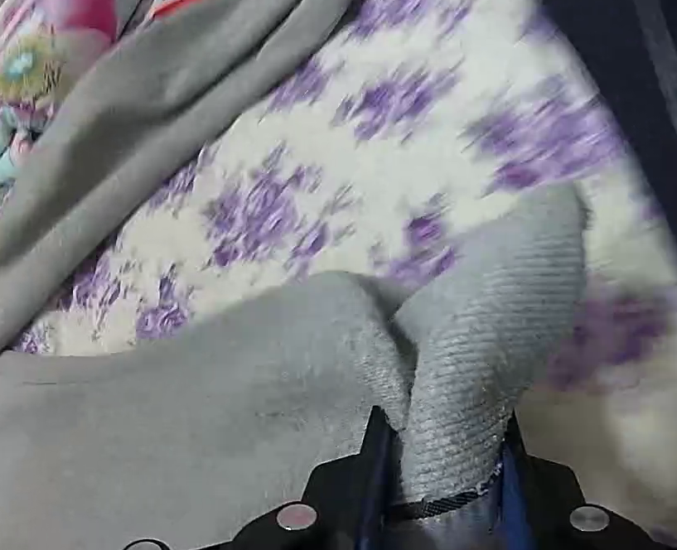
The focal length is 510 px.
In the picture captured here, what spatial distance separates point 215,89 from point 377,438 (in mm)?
299

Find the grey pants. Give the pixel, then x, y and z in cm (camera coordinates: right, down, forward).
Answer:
(133, 392), at (-10.9, 5.9, 24.8)

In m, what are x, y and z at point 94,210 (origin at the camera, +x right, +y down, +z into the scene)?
(-0.180, -0.046, 0.340)

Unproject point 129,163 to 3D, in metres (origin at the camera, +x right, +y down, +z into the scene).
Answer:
(-0.153, -0.079, 0.342)

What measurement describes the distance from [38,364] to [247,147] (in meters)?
0.208

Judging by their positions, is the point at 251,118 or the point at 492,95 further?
the point at 251,118

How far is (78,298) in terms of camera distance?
13.46 inches

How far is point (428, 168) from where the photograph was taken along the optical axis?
0.768 ft

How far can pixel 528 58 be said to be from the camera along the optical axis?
23.7 centimetres

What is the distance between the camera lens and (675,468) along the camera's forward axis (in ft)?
0.449

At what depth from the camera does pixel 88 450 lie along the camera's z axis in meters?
0.249

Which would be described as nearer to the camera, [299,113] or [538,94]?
[538,94]

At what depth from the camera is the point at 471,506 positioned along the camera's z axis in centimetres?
9.8

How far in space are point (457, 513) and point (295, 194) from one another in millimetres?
204

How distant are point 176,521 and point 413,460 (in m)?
0.149

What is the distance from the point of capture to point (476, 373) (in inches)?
4.11

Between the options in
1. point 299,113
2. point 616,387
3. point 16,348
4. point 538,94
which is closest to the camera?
point 616,387

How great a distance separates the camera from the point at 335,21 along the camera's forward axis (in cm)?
32.3
